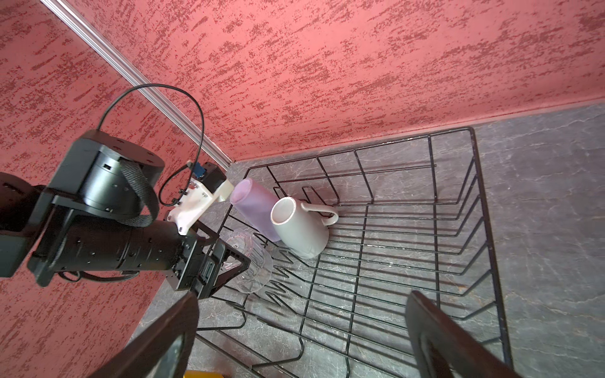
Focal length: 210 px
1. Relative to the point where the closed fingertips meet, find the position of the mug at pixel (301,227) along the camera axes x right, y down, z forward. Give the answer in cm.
(0.3, 1.6, 26.2)
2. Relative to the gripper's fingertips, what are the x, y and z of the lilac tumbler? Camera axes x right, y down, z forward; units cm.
(-8.9, -2.4, 31.3)
